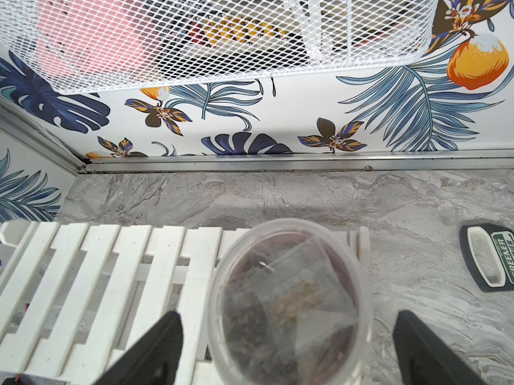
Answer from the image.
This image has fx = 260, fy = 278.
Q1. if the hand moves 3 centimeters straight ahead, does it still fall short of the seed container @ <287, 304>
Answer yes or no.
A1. no

